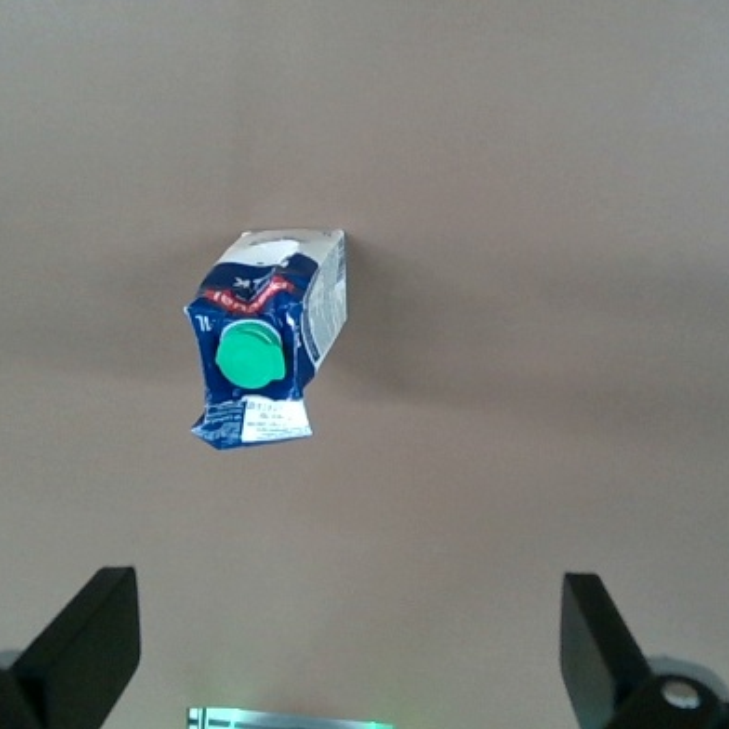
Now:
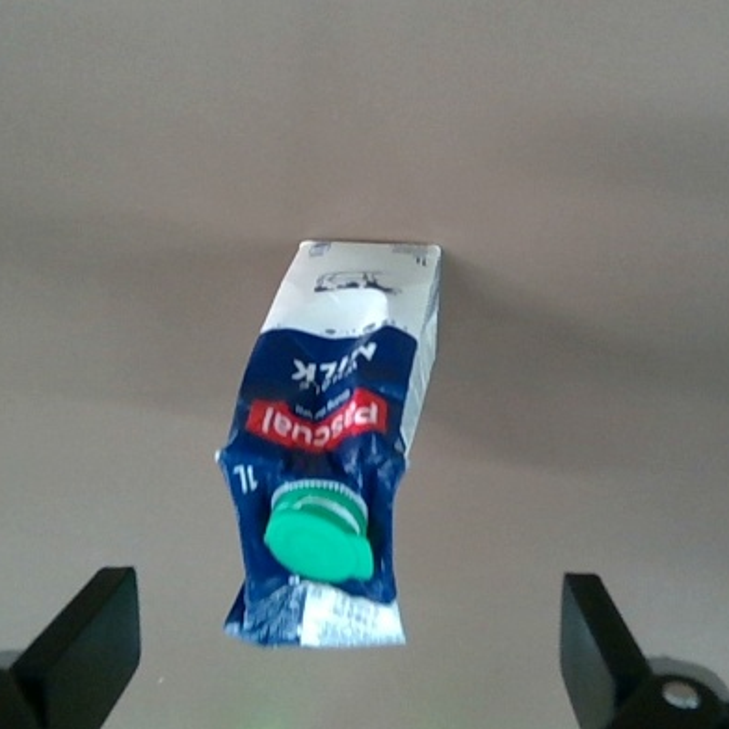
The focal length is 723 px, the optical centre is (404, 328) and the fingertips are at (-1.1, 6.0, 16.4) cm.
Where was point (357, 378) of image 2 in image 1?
[275, 274]
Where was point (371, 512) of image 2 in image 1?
[283, 338]
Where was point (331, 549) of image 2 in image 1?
[257, 355]
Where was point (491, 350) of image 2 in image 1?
[389, 309]
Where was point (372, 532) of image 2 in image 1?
[285, 349]
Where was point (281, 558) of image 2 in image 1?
[227, 374]
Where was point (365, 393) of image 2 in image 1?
[279, 278]
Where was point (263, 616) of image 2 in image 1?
[216, 420]
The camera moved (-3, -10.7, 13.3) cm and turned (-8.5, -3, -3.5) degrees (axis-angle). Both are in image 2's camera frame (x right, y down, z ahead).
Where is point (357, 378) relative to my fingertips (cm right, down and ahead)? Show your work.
Same point in image 1: (275, 274)
Lens distortion: small
Corrected for the turn = (275, 274) rotated by (8.5, 3, 3.5) degrees = (318, 158)
Parallax in y = 158 - 378 = -220 px
Pixels from centre = 158 - 328 = -170 px
Depth = (focal length * move down - pixels from centre * move ahead) / parallax = (723 * (-10.7) - (-170) * 13.3) / (-220) = (-7736.1 - (-2261)) / (-220) = -5475.1 / (-220) = 24.9 cm
Right of the camera = (x - centre x) * depth / focal length = (357 - 404) * 24.9 / 723 = -1.6 cm
Down from the camera = (y - centre y) * depth / focal length = (378 - 328) * 24.9 / 723 = 1.7 cm
From the fingertips = (right, down, depth) - fingertips = (-1.6, 1.7, 24.9) - (-1.1, 6.0, 16.4) = (-0.5, -4.3, 8.5) cm
Between the fingers? no
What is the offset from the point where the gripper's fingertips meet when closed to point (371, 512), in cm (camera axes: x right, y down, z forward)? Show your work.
Same point in image 1: (283, 338)
Lens distortion: small
Corrected for the turn = (283, 338) rotated by (8.5, 3, 3.5) degrees = (324, 224)
Parallax in y = 224 - 512 = -288 px
Pixels from centre = 224 - 328 = -104 px
Depth = (focal length * move down - pixels from centre * move ahead) / parallax = (723 * (-10.7) - (-104) * 13.3) / (-288) = (-7736.1 - (-1383.2)) / (-288) = -6352.9 / (-288) = 22.1 cm
Right of the camera = (x - centre x) * depth / focal length = (371 - 404) * 22.1 / 723 = -1.0 cm
Down from the camera = (y - centre y) * depth / focal length = (512 - 328) * 22.1 / 723 = 5.6 cm
From the fingertips = (right, down, depth) - fingertips = (-1.0, 5.6, 22.1) - (-1.1, 6.0, 16.4) = (0.1, -0.4, 5.7) cm
Between the fingers? no
